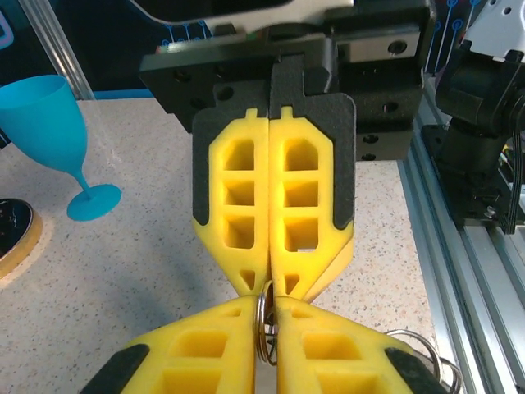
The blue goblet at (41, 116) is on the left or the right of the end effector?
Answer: left
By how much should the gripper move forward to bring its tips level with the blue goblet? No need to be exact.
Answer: 25 cm
